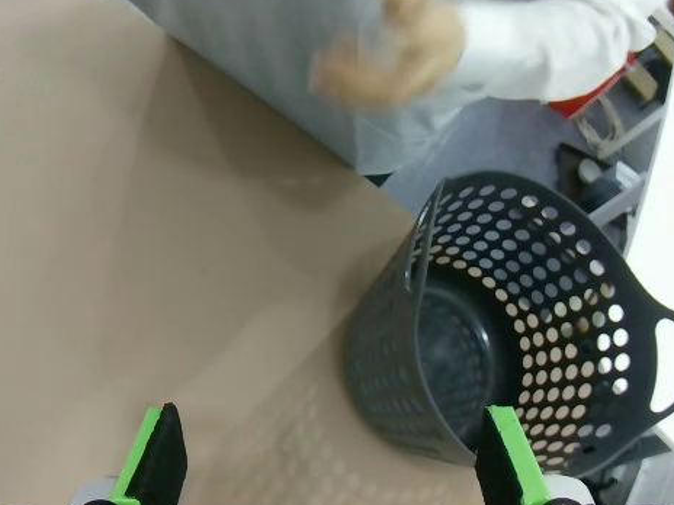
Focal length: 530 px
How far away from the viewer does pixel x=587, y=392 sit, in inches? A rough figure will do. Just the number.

17

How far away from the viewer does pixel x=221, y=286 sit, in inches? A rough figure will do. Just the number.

20

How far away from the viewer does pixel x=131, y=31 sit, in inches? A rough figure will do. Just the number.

23

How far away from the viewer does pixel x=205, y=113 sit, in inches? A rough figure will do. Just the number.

22

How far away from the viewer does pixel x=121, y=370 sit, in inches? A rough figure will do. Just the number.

18

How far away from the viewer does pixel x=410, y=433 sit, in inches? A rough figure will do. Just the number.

16

